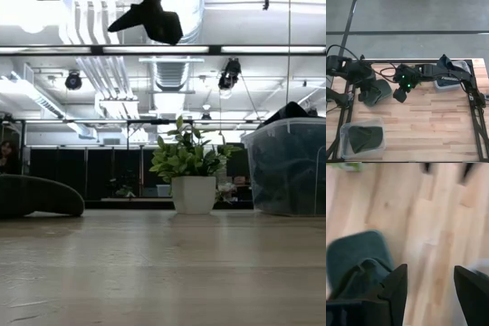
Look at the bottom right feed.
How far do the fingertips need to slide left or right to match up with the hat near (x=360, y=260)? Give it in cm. 16.8 centimeters to the left or so.
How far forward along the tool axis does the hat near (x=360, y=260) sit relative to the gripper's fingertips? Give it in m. The hat near (x=360, y=260) is 0.252 meters ahead.
